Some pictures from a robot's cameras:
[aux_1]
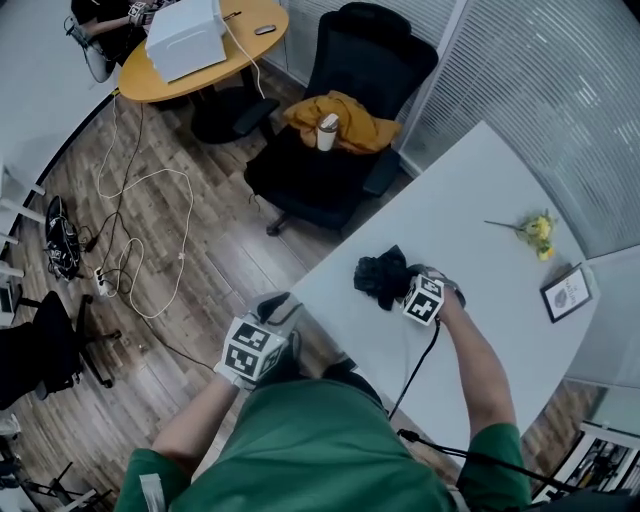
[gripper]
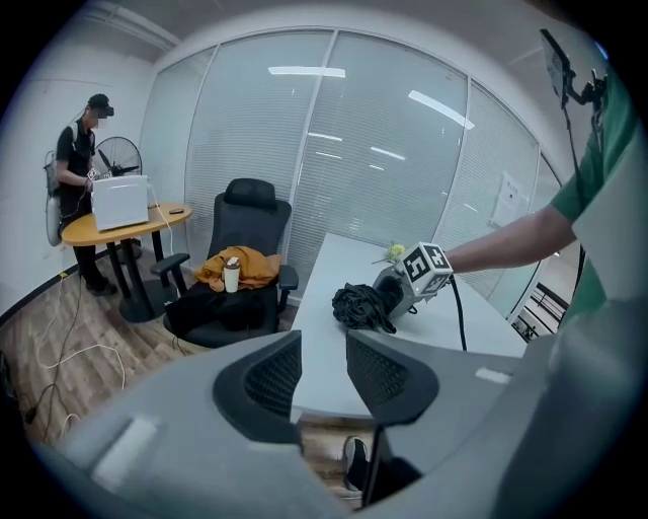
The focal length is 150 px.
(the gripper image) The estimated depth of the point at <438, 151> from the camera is 80 centimeters.
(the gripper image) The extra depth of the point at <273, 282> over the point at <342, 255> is 15 centimeters.
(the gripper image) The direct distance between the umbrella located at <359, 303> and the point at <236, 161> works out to 130 centimeters.
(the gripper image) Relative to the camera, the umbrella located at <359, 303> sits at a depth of 29 centimeters.
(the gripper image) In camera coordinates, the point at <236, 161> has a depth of 97 centimeters.
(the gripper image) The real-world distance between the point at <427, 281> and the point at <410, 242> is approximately 98 centimeters.
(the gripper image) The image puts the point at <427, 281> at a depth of 24 centimeters.
